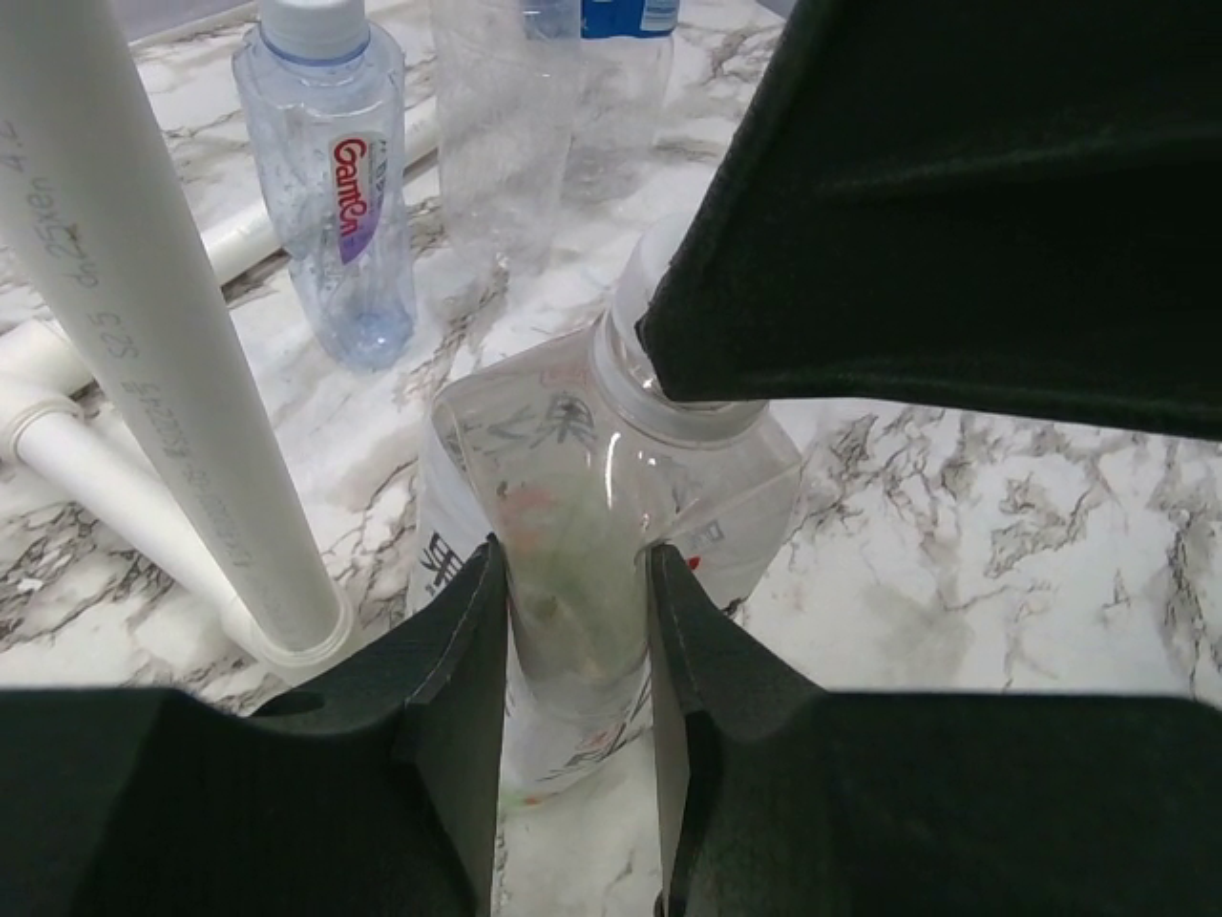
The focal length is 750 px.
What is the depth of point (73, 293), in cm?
11.0
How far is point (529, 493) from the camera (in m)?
0.137
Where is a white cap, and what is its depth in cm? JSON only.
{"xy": [308, 29], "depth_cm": 22.4}
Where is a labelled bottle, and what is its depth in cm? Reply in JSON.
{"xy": [506, 52], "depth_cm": 32.0}
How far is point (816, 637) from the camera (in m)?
0.333
